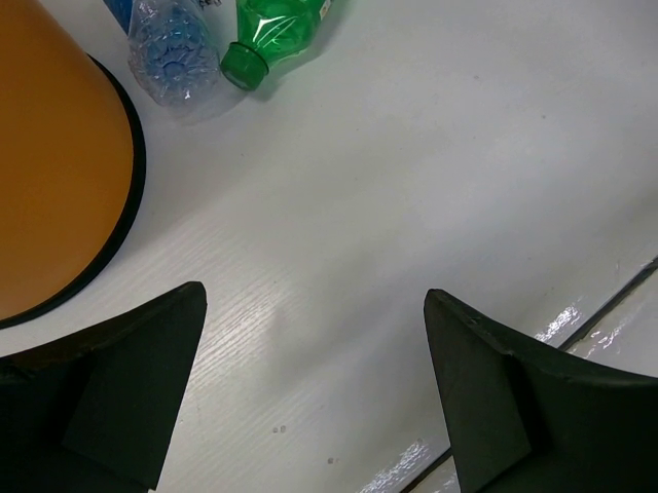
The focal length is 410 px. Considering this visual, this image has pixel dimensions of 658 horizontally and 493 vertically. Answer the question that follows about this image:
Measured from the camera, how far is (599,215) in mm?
306

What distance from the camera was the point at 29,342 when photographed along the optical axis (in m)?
0.277

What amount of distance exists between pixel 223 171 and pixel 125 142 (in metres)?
0.069

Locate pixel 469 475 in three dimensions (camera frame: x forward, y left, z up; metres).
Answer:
(0.102, -0.036, -0.058)

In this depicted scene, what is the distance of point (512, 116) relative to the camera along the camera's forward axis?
1.043ft

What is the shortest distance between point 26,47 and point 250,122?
0.483 ft

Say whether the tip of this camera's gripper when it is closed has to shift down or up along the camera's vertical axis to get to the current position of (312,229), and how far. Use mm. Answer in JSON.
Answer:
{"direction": "up", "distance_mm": 32}

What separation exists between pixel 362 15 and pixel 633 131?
0.780 ft

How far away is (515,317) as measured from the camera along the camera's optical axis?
0.290m

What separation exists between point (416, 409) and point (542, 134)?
0.760 ft

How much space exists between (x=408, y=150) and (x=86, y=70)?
0.728 feet

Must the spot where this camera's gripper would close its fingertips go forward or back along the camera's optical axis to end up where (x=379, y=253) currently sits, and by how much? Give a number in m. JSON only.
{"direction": "forward", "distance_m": 0.146}

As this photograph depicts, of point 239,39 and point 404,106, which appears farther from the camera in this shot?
point 404,106

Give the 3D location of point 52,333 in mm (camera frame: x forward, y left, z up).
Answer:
(278, 192, -58)

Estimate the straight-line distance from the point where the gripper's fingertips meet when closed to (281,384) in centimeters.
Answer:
15.1

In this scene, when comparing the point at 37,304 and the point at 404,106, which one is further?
the point at 404,106

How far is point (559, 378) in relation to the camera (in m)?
0.066

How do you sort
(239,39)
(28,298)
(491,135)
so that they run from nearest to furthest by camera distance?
1. (28,298)
2. (239,39)
3. (491,135)

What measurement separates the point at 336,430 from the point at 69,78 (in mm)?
267

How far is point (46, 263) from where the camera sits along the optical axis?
0.241m

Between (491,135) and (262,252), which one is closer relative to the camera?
(262,252)

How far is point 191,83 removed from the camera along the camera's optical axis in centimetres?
27.0

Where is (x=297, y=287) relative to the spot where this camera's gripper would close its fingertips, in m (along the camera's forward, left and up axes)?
(0.140, 0.016, -0.010)

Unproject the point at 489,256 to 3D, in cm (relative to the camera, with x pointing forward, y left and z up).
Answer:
(29.7, -11.9, -0.4)

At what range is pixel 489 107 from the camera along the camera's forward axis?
0.319 metres

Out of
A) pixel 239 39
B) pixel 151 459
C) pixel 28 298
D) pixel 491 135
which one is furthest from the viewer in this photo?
pixel 491 135

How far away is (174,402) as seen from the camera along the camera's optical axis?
12.4 centimetres
